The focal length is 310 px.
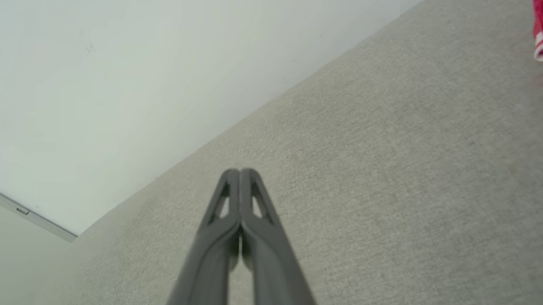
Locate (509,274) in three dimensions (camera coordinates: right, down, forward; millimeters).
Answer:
(121, 62, 165)

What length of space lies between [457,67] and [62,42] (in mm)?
691

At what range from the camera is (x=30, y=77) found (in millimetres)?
650

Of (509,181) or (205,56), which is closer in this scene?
(509,181)

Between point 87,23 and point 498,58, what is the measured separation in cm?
65.4

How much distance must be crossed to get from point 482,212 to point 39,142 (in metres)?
0.95

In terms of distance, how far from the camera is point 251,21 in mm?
581

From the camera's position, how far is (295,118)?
0.38 meters

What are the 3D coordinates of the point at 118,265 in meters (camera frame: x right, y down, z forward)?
(-0.218, 0.162, 0.416)

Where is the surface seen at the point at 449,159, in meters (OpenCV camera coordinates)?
(0.120, 0.005, 0.223)

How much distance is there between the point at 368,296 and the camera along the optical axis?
196 mm

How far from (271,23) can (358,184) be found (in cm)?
43.0

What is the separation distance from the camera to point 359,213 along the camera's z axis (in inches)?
9.27

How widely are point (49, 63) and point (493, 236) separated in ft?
2.60

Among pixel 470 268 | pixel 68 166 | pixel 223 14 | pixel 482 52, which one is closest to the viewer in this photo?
pixel 470 268

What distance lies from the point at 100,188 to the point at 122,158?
167 mm

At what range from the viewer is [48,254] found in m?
0.97

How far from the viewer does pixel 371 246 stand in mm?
214

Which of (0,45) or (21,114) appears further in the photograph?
(21,114)

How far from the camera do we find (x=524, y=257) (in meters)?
0.17

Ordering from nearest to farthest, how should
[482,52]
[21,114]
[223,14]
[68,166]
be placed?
[482,52] → [223,14] → [21,114] → [68,166]

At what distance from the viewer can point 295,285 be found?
0.06 m
